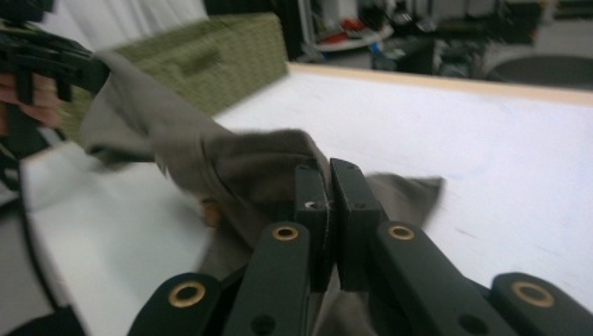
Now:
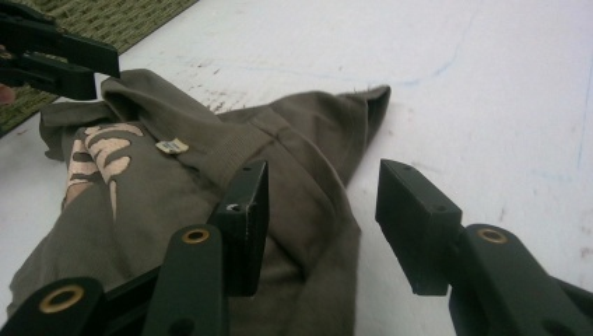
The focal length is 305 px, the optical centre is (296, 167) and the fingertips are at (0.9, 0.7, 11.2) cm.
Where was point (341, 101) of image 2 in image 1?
[410, 182]
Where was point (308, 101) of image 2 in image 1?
[387, 180]
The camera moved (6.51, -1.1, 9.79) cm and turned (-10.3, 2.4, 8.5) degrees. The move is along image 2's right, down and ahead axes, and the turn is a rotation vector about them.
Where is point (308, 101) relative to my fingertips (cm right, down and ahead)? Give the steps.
Same point in image 1: (387, 180)
Lens distortion: small
Without the rotation = (387, 180) rotated by (10.3, -2.4, -8.5) degrees = (371, 113)
Parallax in x = 371 - 308 = 63 px
Pixels from centre = 371 - 296 = 75 px
Depth = (focal length · move right - pixels from centre · move ahead) / parallax = (305 · 6.51 - 75 · 9.79) / 63 = (1985.55 - 734.25) / 63 = 1251.3 / 63 = 19.9 cm
Right of the camera = (x - centre x) · depth / focal length = (308 - 296) · 19.9 / 305 = 0.8 cm
Down from the camera = (y - centre y) · depth / focal length = (101 - 167) · 19.9 / 305 = -4.3 cm
From the fingertips = (right, down, depth) - fingertips = (0.8, -4.3, 19.9) - (0.9, 0.7, 11.2) = (-0.1, -5.0, 8.7) cm
Between the fingers? no
